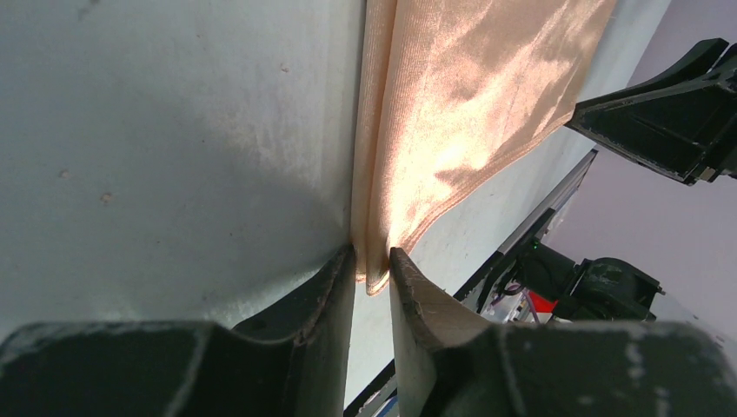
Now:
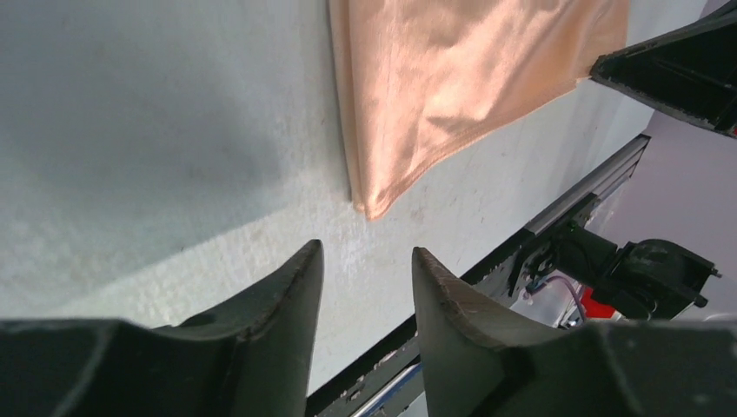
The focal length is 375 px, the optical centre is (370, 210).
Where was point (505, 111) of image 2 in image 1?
[500, 158]
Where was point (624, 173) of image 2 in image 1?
[575, 185]
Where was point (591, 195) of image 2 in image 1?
[550, 210]
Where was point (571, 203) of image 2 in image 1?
[533, 221]
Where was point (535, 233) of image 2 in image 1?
[504, 253]
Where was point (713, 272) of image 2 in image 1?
[658, 290]
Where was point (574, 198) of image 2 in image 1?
[536, 216]
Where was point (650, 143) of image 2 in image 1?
[597, 156]
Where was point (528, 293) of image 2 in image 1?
[491, 305]
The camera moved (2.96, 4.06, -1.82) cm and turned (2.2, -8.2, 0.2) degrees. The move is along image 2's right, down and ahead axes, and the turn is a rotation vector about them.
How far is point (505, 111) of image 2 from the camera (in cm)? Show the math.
Same point in image 1: (500, 158)
Lens distortion: small
Without the rotation = (500, 158) rotated by (-2.2, 8.2, -0.2) degrees = (563, 169)
Shift in x = 563 − 505 = 58 px
Pixels from centre = 563 − 370 = 193 px
Depth = (focal length × move right − pixels from centre × move ahead) / shift = (375 × 2.96 − 193 × (-1.82)) / 58 = (1110 − (-351.26)) / 58 = 1461.26 / 58 = 25.2 cm
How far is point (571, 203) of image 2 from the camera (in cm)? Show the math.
Same point in image 1: (533, 221)
Lens distortion: small
Without the rotation = (533, 221) rotated by (-2.2, 8.2, -0.2) degrees = (602, 236)
Shift in y = 236 − 203 = 33 px
Pixels from centre = 236 − 210 = 26 px
Depth = (focal length × move down − pixels from centre × move ahead) / shift = (375 × 4.06 − 26 × (-1.82)) / 33 = (1522.5 − (-47.32)) / 33 = 1569.82 / 33 = 47.6 cm
